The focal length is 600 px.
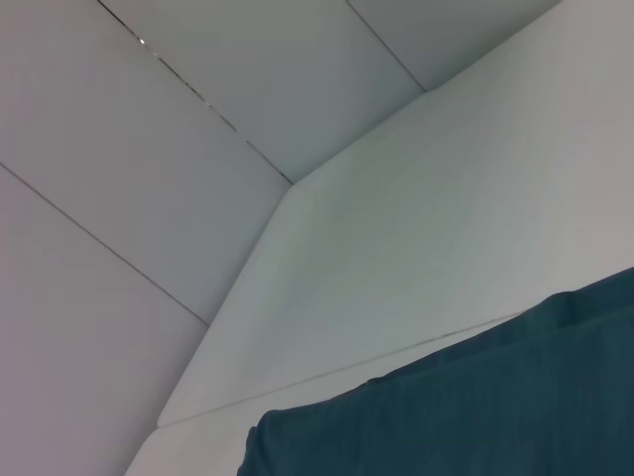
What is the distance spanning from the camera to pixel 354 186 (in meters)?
0.99

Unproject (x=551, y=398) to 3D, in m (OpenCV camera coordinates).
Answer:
(0.145, 0.100, 0.385)

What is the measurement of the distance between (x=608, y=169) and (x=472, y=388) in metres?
0.22

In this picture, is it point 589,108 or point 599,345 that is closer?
point 599,345

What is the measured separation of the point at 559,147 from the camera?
59.2cm

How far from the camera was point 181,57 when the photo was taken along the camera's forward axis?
114.4 centimetres

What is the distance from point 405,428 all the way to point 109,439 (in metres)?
0.60

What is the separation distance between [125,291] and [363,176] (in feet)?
1.43

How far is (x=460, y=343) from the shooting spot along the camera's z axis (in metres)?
0.49

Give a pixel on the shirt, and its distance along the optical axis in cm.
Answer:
(475, 417), 42.4 cm

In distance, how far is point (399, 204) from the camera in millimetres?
791

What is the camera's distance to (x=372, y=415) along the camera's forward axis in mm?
519

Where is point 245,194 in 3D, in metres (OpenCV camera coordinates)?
(-0.158, -0.094, 1.224)

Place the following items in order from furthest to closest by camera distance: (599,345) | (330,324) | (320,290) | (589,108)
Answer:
1. (320,290)
2. (330,324)
3. (589,108)
4. (599,345)

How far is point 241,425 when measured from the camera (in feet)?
2.28

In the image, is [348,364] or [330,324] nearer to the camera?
[348,364]

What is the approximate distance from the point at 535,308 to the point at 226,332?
0.61 m

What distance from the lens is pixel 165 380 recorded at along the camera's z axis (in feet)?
3.26
